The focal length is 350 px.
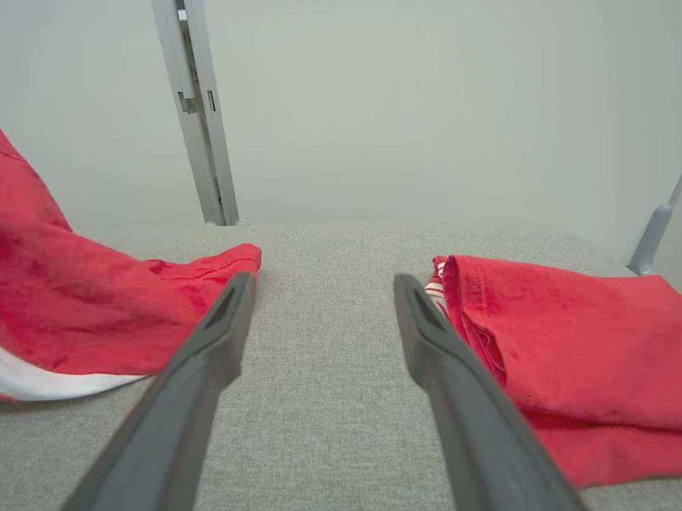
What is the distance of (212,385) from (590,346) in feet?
0.75

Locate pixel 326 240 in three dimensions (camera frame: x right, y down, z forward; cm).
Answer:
(-1.6, -1.7, 39.8)

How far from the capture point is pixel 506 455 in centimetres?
6.0

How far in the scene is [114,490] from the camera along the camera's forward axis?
49 millimetres

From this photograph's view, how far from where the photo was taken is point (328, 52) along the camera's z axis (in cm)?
60.8

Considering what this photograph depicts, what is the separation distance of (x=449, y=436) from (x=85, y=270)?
0.24 m

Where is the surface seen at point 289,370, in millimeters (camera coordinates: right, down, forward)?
(-34, 78, 236)

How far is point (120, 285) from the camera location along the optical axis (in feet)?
0.74

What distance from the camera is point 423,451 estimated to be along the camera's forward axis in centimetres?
19.5

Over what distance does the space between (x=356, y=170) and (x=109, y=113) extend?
1.595 ft

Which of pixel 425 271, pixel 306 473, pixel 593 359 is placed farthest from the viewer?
pixel 425 271

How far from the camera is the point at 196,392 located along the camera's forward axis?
6.7 cm

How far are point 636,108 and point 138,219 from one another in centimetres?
102.3

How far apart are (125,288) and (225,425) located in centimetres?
11.3

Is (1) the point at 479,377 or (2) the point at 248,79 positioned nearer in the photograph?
(1) the point at 479,377

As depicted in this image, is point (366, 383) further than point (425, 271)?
No

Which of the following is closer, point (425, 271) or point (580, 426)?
point (580, 426)

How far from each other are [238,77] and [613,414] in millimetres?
672

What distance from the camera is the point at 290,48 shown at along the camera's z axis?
599mm

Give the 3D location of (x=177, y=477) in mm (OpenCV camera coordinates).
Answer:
(-27, 37, 55)

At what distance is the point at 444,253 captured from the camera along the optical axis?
37.3 cm

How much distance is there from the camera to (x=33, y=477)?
17.3cm

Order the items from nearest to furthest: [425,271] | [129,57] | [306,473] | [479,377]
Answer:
[479,377], [306,473], [425,271], [129,57]
